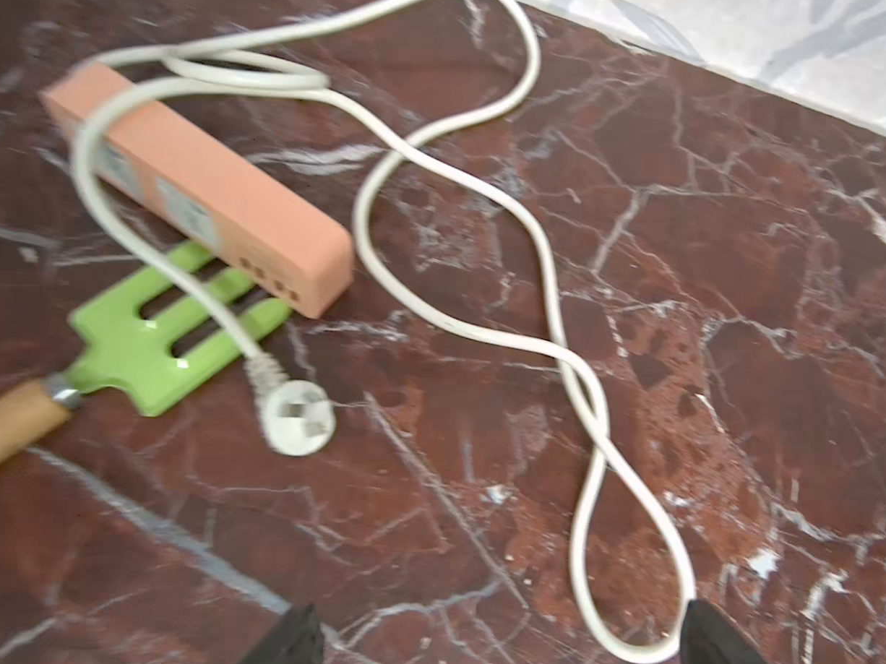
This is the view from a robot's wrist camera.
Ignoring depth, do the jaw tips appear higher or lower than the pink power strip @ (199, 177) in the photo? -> lower
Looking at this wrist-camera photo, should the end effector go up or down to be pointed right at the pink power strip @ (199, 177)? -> up
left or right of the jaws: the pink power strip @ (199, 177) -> left
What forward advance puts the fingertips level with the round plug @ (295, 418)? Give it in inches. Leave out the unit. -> 5.2
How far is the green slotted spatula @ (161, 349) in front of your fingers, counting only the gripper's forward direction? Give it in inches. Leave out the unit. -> 6.5
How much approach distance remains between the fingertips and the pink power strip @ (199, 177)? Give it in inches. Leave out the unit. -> 7.4
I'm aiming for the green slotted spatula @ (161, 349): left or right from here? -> left
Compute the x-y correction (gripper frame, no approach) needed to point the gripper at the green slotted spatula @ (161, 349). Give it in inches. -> 7.0 to the left, 1.0 down
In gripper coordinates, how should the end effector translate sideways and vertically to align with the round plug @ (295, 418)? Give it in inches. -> 3.9 to the left, 1.7 down
